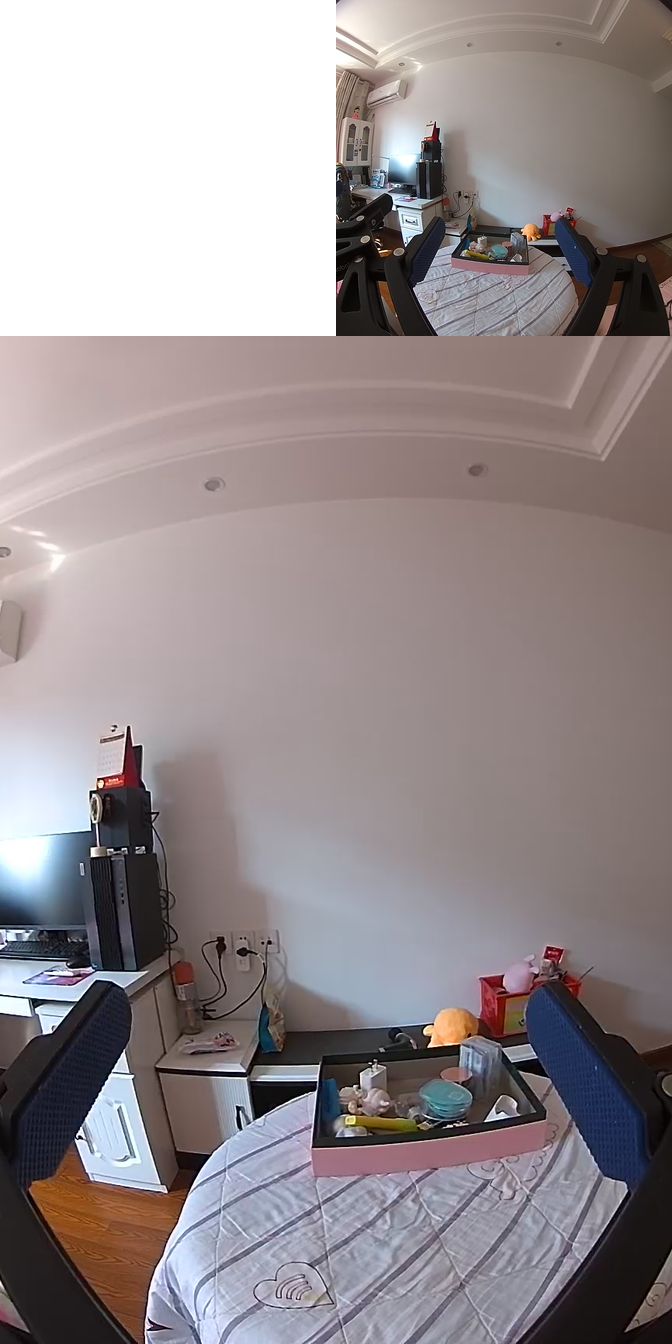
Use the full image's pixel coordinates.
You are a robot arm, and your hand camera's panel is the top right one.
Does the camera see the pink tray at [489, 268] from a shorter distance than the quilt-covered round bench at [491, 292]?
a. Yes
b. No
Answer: b. No
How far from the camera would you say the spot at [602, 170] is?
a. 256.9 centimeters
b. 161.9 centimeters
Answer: b. 161.9 centimeters
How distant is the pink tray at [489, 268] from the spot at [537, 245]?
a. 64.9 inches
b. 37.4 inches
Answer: b. 37.4 inches
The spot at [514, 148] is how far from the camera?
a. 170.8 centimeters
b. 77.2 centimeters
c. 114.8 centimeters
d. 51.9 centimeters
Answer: a. 170.8 centimeters
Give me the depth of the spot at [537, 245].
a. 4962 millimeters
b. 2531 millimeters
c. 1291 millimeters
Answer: c. 1291 millimeters
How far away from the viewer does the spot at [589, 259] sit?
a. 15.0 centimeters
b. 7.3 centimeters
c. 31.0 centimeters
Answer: b. 7.3 centimeters
